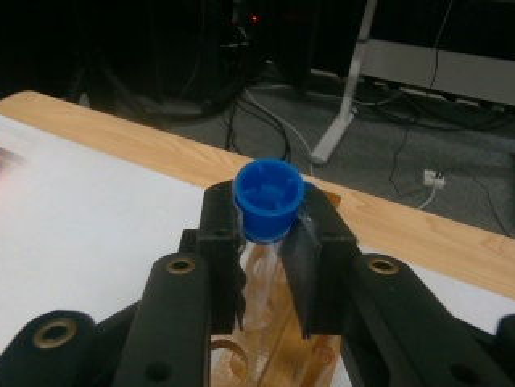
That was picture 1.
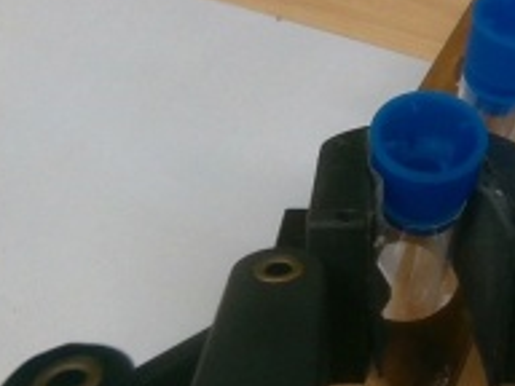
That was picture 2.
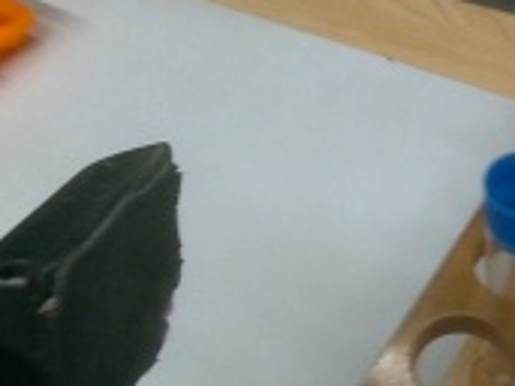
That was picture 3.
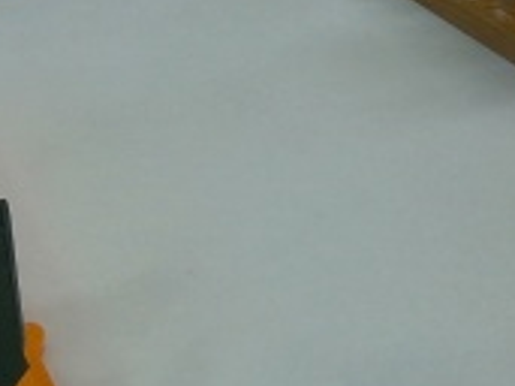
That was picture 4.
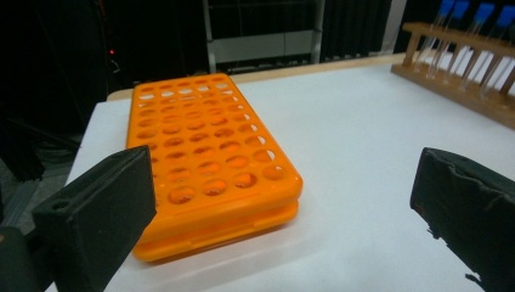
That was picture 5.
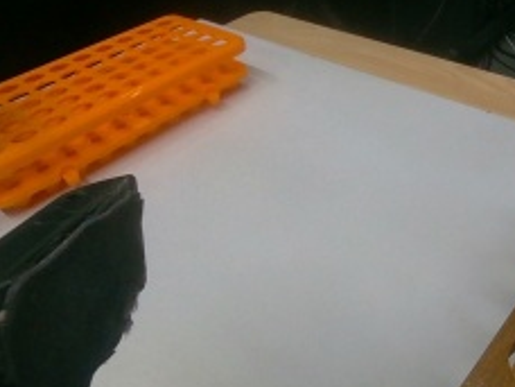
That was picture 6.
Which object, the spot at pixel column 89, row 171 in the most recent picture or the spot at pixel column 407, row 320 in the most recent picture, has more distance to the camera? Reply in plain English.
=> Probably the spot at pixel column 89, row 171 in the most recent picture.
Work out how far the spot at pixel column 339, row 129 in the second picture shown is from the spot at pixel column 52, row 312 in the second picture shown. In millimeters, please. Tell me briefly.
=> Looks like 129 millimeters.
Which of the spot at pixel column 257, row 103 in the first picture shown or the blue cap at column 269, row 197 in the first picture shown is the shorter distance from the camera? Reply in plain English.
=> Closer: the blue cap at column 269, row 197 in the first picture shown
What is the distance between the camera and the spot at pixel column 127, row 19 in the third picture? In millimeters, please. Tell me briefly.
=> Close to 433 millimeters.
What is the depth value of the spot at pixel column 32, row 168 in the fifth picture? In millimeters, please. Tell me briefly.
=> I'd estimate 1163 millimeters.
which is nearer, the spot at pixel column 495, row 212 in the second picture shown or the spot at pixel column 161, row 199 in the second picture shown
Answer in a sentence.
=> That's the spot at pixel column 495, row 212 in the second picture shown.
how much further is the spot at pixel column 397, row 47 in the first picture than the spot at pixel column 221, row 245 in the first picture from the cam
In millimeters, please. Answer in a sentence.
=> The spot at pixel column 397, row 47 in the first picture is 1346 millimeters farther back.
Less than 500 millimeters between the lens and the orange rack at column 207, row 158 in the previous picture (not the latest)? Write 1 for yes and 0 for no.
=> 1
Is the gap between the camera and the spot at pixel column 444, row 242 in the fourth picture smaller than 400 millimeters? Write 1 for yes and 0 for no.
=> 1
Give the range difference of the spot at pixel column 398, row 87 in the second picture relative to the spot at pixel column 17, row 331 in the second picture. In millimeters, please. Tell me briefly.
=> That's about 38 millimeters.
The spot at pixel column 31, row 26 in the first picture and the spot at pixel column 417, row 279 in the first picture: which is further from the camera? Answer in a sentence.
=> That's the spot at pixel column 31, row 26 in the first picture.
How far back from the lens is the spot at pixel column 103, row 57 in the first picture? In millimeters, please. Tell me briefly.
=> Somewhere near 1407 millimeters.
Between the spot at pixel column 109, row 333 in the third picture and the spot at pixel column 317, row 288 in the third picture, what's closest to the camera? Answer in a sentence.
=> The spot at pixel column 109, row 333 in the third picture is nearer.
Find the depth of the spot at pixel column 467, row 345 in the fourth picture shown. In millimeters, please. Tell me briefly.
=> I'd estimate 217 millimeters.
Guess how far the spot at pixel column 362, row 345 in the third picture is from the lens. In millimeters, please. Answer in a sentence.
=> The camera is 248 millimeters from the spot at pixel column 362, row 345 in the third picture.
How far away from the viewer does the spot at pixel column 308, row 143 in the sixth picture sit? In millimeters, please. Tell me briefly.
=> It's 390 millimeters away.
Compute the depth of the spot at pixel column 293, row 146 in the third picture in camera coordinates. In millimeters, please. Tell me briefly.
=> It's 327 millimeters away.
